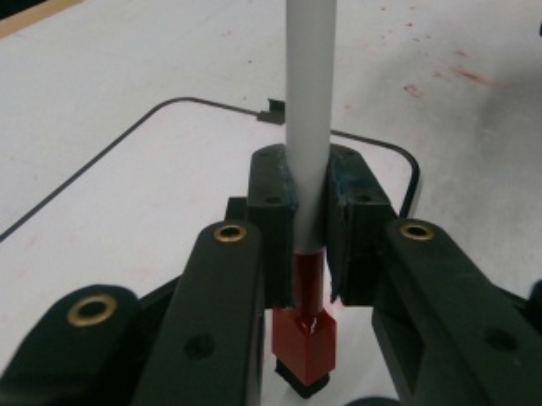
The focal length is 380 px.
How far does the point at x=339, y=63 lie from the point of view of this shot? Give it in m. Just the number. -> 0.272
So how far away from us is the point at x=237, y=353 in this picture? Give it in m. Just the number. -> 0.044
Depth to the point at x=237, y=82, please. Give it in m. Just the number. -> 0.261
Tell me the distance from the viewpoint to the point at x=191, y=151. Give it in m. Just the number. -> 0.205
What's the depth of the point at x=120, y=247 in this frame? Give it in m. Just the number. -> 0.164
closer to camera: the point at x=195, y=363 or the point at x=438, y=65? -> point at x=195, y=363
